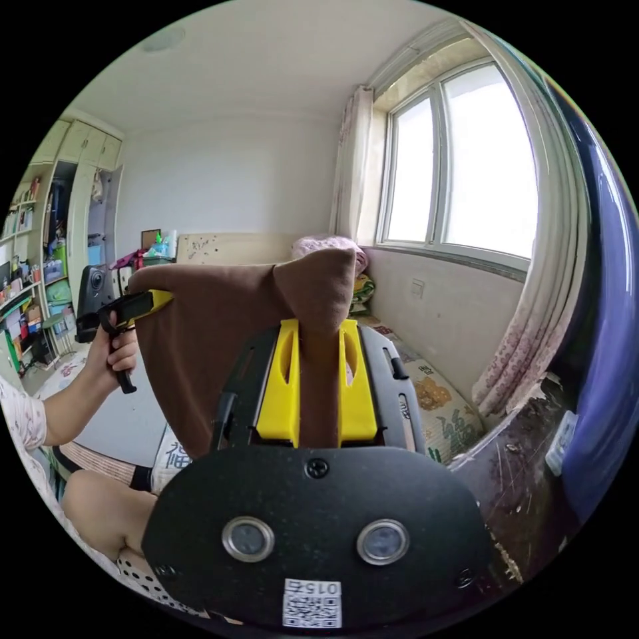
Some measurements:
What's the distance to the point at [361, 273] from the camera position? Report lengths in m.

1.9 m

